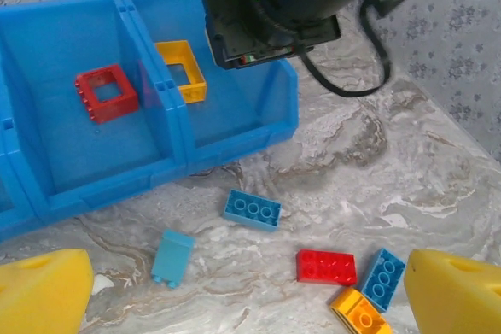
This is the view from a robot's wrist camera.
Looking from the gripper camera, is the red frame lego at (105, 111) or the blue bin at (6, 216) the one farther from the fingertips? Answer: red frame lego
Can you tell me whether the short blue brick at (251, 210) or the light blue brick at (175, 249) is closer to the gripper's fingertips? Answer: light blue brick
